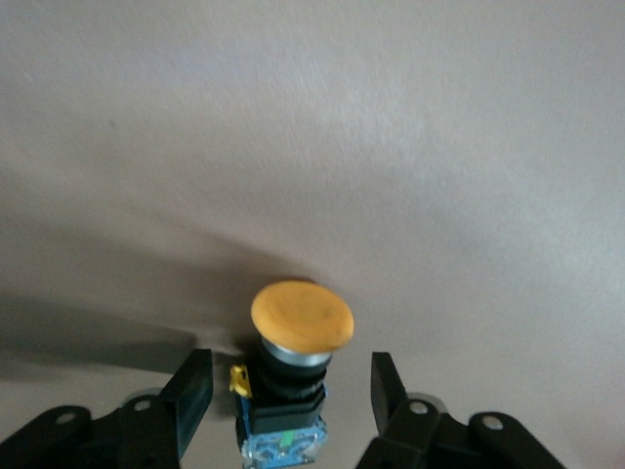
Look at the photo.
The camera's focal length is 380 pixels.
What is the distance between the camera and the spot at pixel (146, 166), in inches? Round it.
5 inches
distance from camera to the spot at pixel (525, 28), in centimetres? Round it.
14 centimetres
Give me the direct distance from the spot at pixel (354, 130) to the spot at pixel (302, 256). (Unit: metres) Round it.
0.05 metres
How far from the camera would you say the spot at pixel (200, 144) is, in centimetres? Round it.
12 centimetres
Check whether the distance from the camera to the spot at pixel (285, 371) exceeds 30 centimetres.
no
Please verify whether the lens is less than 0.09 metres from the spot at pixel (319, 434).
no
